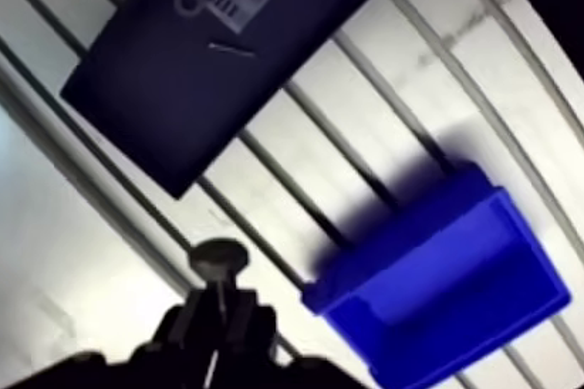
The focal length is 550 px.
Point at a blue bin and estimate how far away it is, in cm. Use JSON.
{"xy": [448, 284], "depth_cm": 43.3}
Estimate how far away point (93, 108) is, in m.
0.380
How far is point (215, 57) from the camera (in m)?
0.364
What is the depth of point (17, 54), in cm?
37.4
